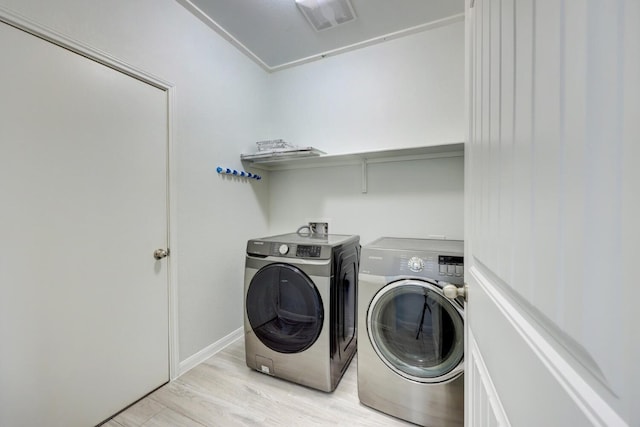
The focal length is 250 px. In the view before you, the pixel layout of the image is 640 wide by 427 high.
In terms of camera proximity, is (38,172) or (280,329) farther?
(280,329)

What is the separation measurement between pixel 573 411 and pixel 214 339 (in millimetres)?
2276

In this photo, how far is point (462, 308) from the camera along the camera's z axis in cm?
122

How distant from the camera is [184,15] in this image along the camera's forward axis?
1805 millimetres

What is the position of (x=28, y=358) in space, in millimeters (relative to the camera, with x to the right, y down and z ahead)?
(-1346, 669, 1144)

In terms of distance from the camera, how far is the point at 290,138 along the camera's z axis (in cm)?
259

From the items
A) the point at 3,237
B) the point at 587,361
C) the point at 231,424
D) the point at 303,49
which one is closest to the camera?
the point at 587,361

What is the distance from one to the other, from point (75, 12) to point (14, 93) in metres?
0.55

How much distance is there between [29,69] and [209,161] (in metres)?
1.00

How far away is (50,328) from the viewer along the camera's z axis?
1.21 meters

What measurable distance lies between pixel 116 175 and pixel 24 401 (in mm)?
1135

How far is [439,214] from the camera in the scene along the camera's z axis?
2.03 metres

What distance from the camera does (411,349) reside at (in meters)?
1.39

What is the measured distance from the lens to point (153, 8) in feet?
5.31

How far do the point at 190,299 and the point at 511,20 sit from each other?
2.18 metres

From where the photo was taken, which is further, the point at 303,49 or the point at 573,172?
the point at 303,49

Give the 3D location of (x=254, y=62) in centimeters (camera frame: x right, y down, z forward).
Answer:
(-65, -150, 247)

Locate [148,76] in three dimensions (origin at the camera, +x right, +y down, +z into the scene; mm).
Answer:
(-1097, -877, 1585)

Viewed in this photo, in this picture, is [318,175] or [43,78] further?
[318,175]

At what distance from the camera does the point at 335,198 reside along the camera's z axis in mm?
2404

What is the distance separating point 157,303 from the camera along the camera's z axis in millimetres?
1654

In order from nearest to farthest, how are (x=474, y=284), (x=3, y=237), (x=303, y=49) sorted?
(x=474, y=284), (x=3, y=237), (x=303, y=49)

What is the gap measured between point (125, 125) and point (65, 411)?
1.54 m
